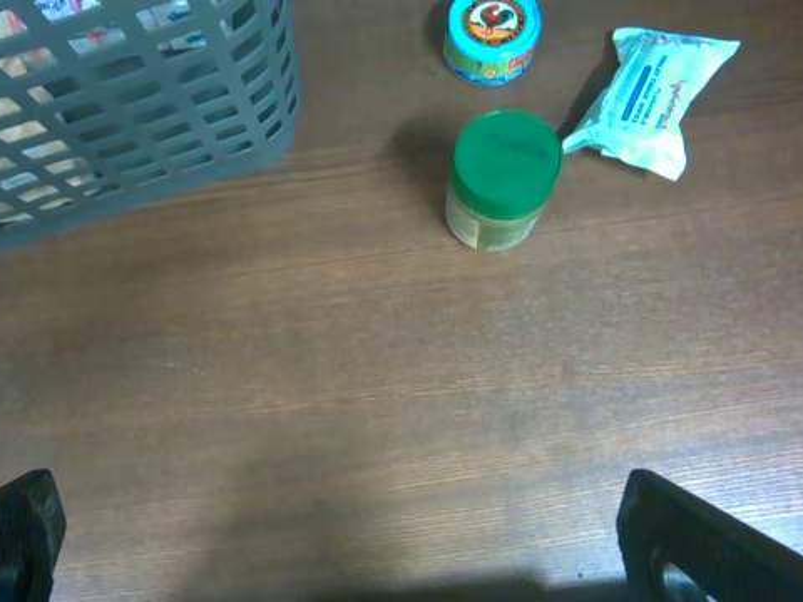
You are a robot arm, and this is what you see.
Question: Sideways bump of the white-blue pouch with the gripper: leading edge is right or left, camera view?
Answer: Right.

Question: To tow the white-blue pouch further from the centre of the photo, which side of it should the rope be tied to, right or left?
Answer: Right.

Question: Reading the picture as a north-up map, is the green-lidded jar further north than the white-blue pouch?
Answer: No.

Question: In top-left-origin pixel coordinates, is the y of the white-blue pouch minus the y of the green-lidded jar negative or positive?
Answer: Negative.

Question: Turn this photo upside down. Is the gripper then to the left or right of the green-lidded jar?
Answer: Right.

